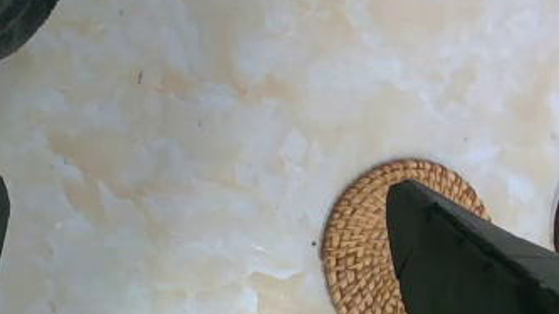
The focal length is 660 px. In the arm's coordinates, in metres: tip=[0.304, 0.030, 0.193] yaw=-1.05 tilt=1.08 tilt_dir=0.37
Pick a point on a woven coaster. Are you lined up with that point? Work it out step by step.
Woven coaster: at (365, 291)
Going straight down, the gripper lands at: (105, 216)
Offset right in the picture ≈ 0.138 m
Offset up in the picture ≈ -0.037 m
Picture right, in the arm's axes = (cos(yaw), sin(yaw)) = (cos(-1.05), sin(-1.05)) = (0.498, -0.867)
Picture up, in the arm's axes = (-sin(yaw), cos(yaw)) = (0.867, 0.498)
Move = offset right × picture right + offset up × picture up = 0.138 × (0.498, -0.867) + (-0.037) × (0.867, 0.498) = (0.037, -0.138) m
Target = tip + move = (0.304, 0.030) + (0.037, -0.138) = (0.341, -0.108) m
Distance to move = √(0.037² + (-0.138)²) = 0.143 m
Lined up (within 0.02 m)? 0.143 ≥ 0.02, so no
